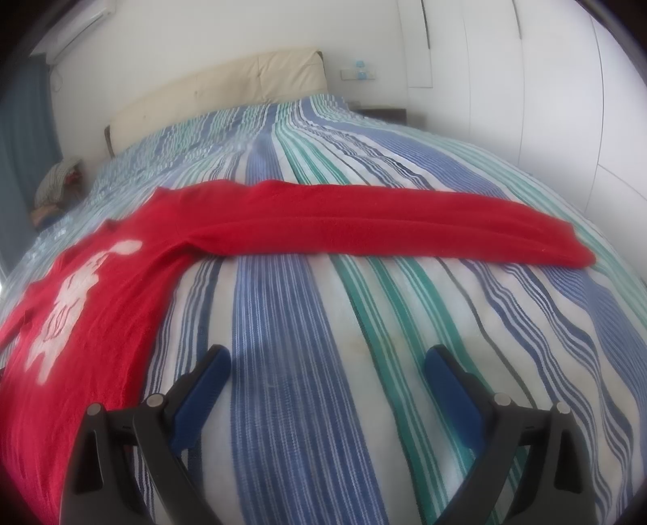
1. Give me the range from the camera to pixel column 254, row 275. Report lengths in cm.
15.9 centimetres or so.
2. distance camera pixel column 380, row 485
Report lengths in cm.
It's 6.5 centimetres away.
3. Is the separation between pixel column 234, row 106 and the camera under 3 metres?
yes
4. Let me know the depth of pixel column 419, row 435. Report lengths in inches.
It's about 3.0 inches away.
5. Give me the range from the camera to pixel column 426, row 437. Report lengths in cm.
Somewhere near 7.5 centimetres.
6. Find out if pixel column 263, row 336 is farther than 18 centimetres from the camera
no
